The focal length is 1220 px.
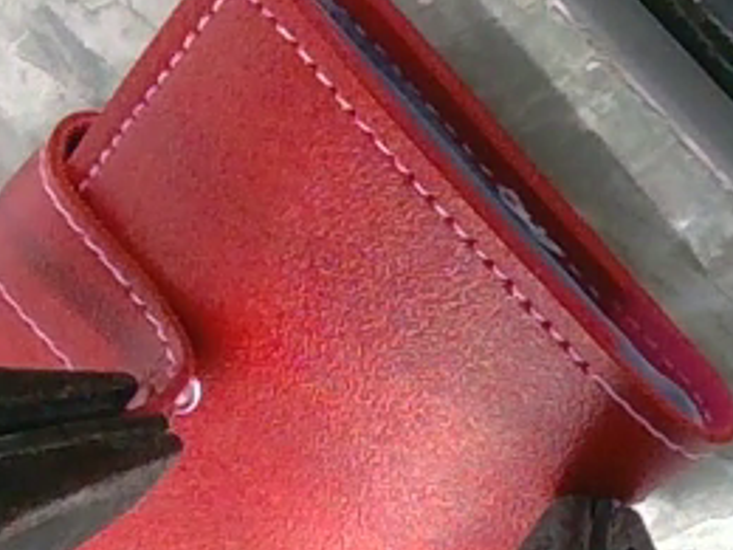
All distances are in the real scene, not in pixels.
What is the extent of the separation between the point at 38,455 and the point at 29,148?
6.3 centimetres

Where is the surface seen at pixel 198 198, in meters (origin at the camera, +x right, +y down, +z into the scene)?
(-0.018, -0.008, 0.147)

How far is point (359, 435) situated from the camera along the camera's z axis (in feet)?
0.491

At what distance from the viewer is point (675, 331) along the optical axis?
13.7cm

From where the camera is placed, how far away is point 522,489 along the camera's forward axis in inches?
5.64

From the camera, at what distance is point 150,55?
5.68 inches

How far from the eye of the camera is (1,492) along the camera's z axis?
124 millimetres

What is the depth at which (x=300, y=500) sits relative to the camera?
0.517 ft

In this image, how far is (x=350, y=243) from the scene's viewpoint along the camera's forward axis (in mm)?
140

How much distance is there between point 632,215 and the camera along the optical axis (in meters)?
0.138

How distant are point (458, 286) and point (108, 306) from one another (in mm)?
44

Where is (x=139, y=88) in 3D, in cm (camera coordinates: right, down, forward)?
(-2.4, -2.0, 14.6)

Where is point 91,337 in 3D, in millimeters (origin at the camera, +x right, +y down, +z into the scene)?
(-32, 8, 158)

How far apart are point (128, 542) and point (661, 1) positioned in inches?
3.97

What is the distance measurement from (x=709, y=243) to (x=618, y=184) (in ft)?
0.040

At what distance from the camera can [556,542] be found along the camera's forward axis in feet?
0.401
